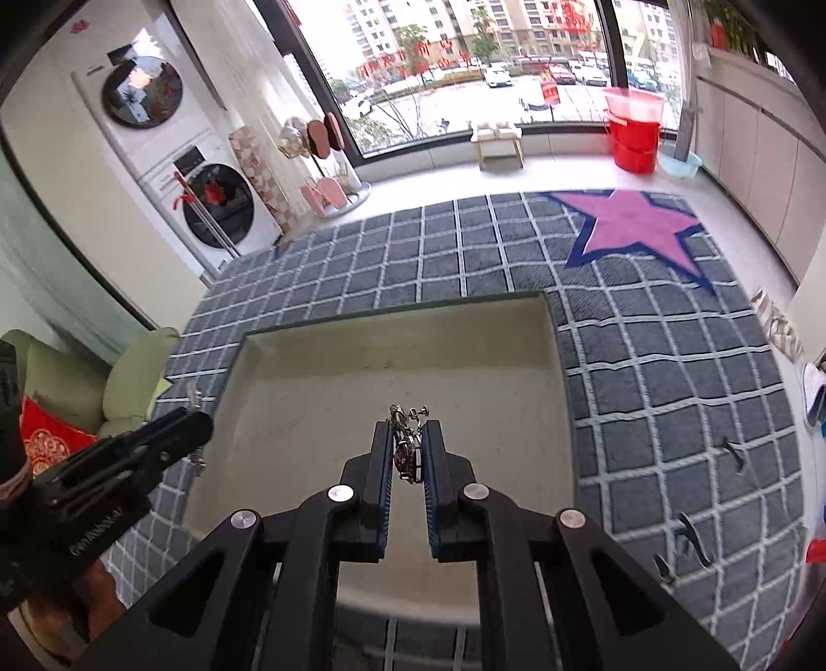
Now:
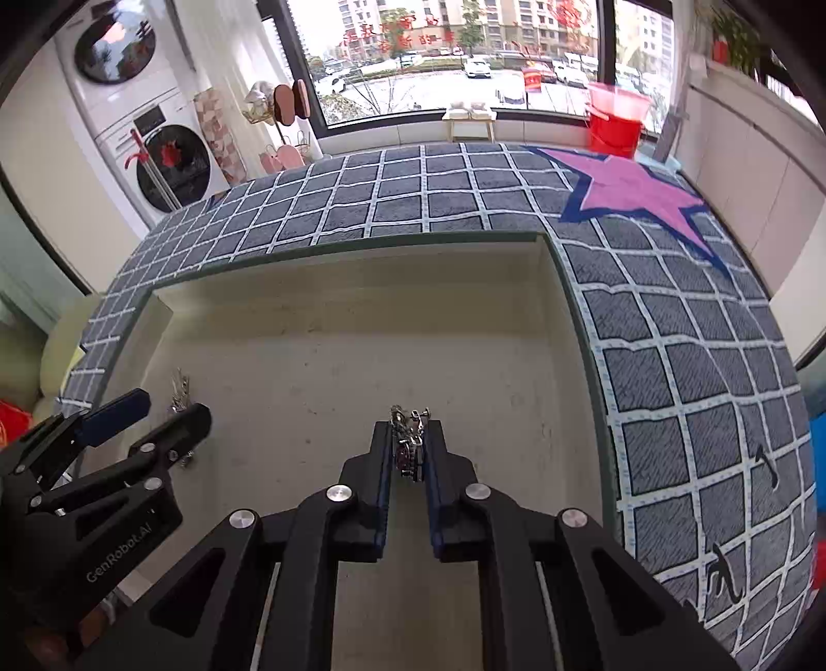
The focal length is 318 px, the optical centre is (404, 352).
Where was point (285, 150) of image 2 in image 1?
[325, 183]
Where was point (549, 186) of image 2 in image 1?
[559, 233]
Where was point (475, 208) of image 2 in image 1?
[500, 262]
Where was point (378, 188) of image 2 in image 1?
[423, 245]
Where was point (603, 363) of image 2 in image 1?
[589, 380]
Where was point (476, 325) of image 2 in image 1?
[499, 359]
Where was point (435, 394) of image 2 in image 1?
[472, 407]
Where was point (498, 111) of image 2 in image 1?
[523, 128]
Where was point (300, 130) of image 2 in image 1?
[336, 161]
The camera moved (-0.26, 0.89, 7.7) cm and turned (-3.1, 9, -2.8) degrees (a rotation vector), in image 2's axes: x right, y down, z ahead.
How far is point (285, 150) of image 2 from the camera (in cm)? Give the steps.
Same point in image 1: (325, 183)
Lens distortion: too large to triangulate
Depth: about 136.1 cm
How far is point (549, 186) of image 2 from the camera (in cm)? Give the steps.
Same point in image 1: (559, 233)
Lens distortion: too large to triangulate
Depth: about 22.1 cm
